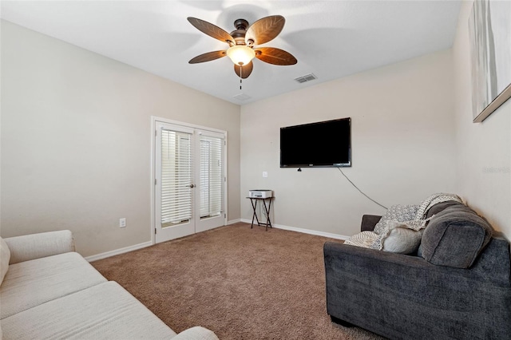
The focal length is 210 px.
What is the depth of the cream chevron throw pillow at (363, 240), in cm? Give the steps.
Edge pixels: (343, 242), (373, 247)
Actual size ≈ 29.6 cm
Apparent size = √((373 − 343)² + (247 − 242)²) = 30 px
Depth = focal length × actual size / apparent size = 210 × 29.6 / 30 = 207.2 cm
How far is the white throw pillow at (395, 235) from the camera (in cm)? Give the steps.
Edge pixels: (378, 234), (420, 243)
Actual size ≈ 27.8 cm
Apparent size = √((420 − 378)² + (243 − 234)²) = 43 px
Depth = focal length × actual size / apparent size = 210 × 27.8 / 43 = 135.8 cm
